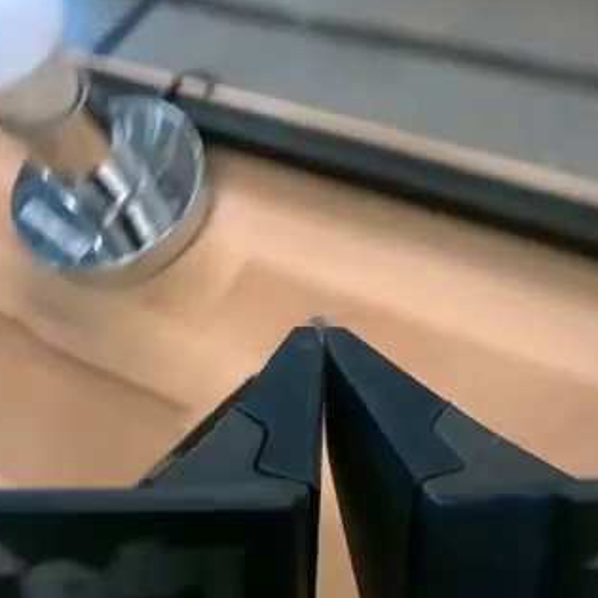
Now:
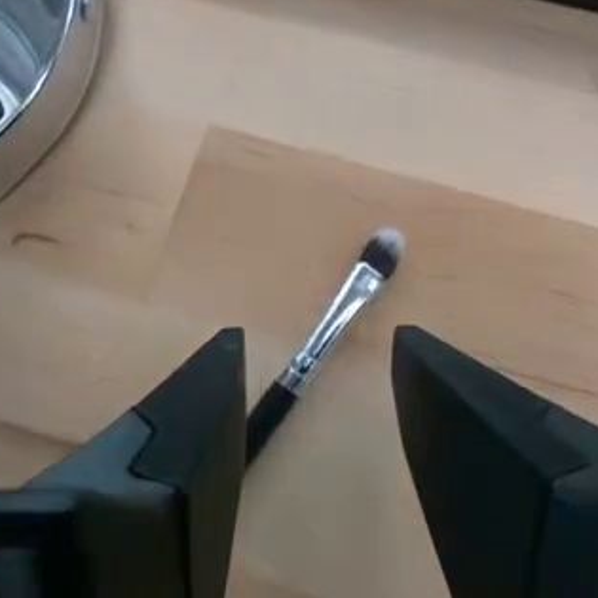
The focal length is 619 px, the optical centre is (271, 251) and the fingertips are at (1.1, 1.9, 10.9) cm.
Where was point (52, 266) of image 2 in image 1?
[164, 313]
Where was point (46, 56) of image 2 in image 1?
[175, 218]
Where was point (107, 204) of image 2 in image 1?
[194, 290]
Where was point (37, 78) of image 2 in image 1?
[168, 228]
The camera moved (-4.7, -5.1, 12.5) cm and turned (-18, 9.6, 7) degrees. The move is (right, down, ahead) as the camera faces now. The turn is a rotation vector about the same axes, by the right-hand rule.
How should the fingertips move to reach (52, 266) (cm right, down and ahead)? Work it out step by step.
Same point in image 1: (164, 313)
Lens distortion: small
Without the rotation = (164, 313) rotated by (18, -9.6, -7) degrees = (46, 135)
Parallax in y = 135 − 266 = -131 px
Pixels from centre = 135 − 251 = -116 px
Depth = (focal length × move down − pixels from centre × move ahead) / parallax = (619 × (-5.1) − (-116) × 12.5) / (-131) = (-3156.9 − (-1450)) / (-131) = -1706.9 / (-131) = 13.0 cm
Right of the camera = (x − centre x) × depth / focal length = (52 − 271) × 13.0 / 619 = -4.6 cm
Down from the camera = (y − centre y) × depth / focal length = (266 − 251) × 13.0 / 619 = 0.3 cm
From the fingertips = (right, down, depth) − fingertips = (-4.6, 0.3, 13.0) − (1.1, 1.9, 10.9) = (-5.7, -1.6, 2.1) cm
Between the fingers? no
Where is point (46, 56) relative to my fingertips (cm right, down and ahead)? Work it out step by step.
Same point in image 1: (175, 218)
Lens distortion: small
Without the rotation = (175, 218) rotated by (18, -9.6, -7) degrees = (37, 27)
Parallax in y = 27 − 56 = -29 px
Pixels from centre = 27 − 251 = -224 px
Depth = (focal length × move down − pixels from centre × move ahead) / parallax = (619 × (-5.1) − (-224) × 12.5) / (-29) = (-3156.9 − (-2800)) / (-29) = -356.9 / (-29) = 12.3 cm
Right of the camera = (x − centre x) × depth / focal length = (46 − 271) × 12.3 / 619 = -4.5 cm
Down from the camera = (y − centre y) × depth / focal length = (56 − 251) × 12.3 / 619 = -3.9 cm
From the fingertips = (right, down, depth) − fingertips = (-4.5, -3.9, 12.3) − (1.1, 1.9, 10.9) = (-5.6, -5.8, 1.4) cm
Between the fingers? no
